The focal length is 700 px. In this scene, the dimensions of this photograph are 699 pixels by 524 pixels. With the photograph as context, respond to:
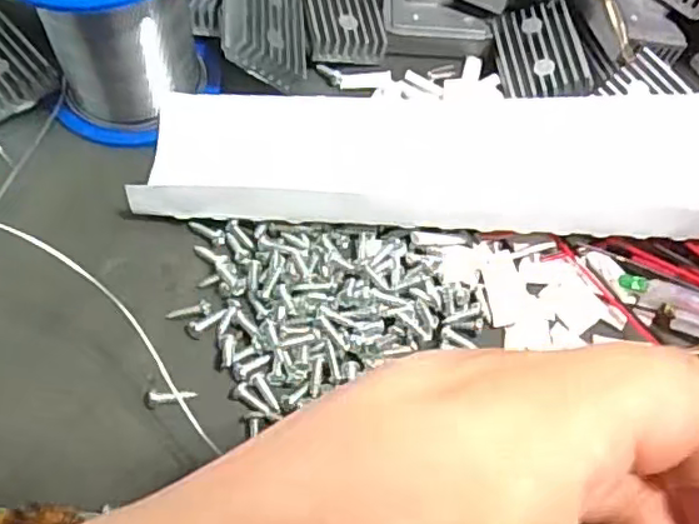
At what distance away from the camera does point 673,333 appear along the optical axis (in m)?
0.23

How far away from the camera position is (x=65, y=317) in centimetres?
22.9

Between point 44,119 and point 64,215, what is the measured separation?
0.142ft

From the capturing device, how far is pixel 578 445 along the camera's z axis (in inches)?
3.90

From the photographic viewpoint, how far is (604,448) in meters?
0.10

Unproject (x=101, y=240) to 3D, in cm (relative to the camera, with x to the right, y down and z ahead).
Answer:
(-8.6, -0.7, 24.8)

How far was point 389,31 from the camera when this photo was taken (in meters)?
0.29

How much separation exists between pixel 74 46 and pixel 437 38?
142 millimetres

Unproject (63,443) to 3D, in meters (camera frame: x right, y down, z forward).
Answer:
(-0.085, 0.054, 0.207)

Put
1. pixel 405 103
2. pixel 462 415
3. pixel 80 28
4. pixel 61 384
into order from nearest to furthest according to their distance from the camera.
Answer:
1. pixel 462 415
2. pixel 61 384
3. pixel 80 28
4. pixel 405 103

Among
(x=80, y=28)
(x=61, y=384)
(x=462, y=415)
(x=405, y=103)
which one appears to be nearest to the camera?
(x=462, y=415)

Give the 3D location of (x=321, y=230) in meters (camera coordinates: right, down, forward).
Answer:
(-0.009, -0.011, 0.246)

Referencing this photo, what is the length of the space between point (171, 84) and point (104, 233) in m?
0.06

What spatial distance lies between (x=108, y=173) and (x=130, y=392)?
0.291 ft

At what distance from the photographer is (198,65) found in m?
0.28

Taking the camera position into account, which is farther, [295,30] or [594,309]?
[295,30]

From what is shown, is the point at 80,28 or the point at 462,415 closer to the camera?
the point at 462,415

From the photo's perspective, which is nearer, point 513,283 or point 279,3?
point 513,283

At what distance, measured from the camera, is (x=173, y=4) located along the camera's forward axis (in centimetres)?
25.9

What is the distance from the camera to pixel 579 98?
0.876 feet

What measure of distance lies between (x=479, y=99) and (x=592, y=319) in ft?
0.33

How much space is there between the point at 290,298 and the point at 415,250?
1.88 inches

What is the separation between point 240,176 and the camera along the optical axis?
0.25 metres
